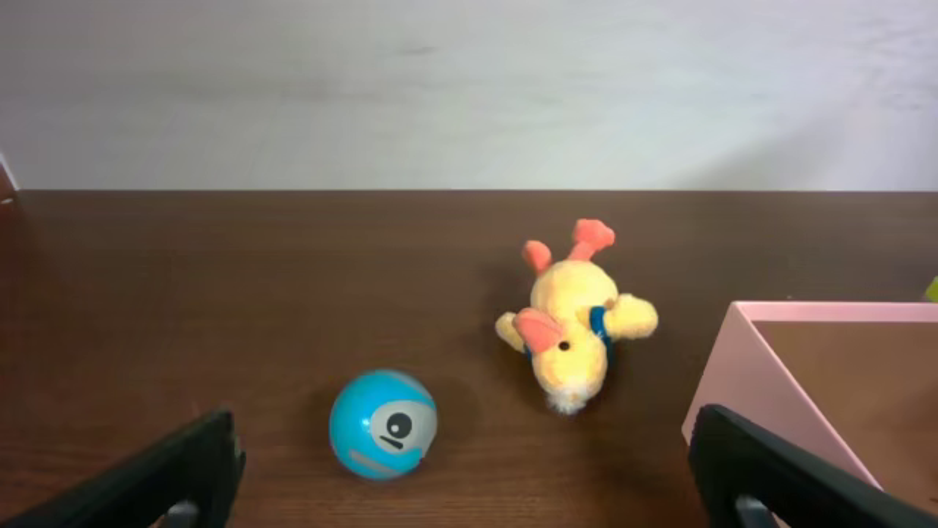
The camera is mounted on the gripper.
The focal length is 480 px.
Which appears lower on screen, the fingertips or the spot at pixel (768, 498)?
the spot at pixel (768, 498)
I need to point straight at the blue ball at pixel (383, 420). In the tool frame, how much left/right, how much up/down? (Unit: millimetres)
left: 44 millimetres, down: 104 millimetres
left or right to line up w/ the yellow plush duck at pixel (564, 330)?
right
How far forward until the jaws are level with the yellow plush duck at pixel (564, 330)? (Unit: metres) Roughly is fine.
0.19 metres
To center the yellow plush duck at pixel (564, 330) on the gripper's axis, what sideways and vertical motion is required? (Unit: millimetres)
right: 62 millimetres, down: 104 millimetres
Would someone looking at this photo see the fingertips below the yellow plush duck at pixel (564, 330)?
yes
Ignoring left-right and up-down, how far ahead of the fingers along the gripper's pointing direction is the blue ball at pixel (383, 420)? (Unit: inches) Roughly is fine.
4 inches
